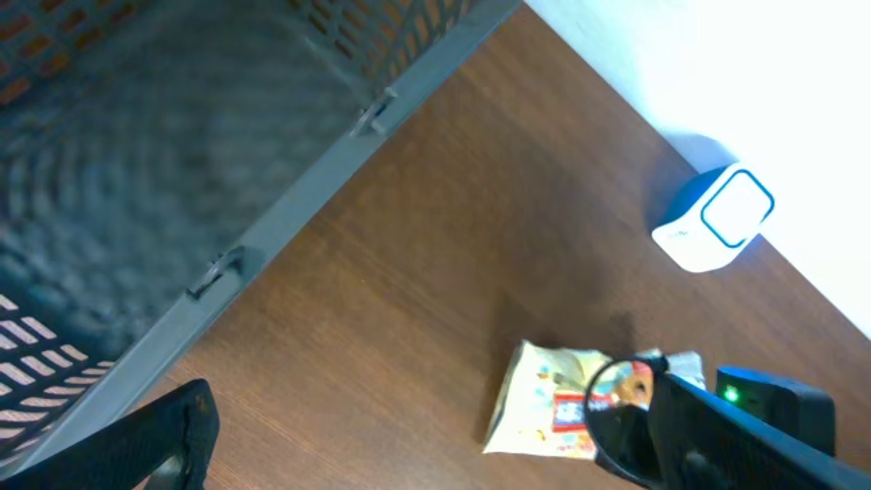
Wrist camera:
Give the along-axis distance from the fingertip plane to the basket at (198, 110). [metres] Tell me briefly.
Approx. 0.371 meters.
In the end effector's frame, what is the left/right and up/down move toward the basket, in metres? Reply in plain English.
0.234 meters to the left and 0.002 meters up in the gripper's frame.
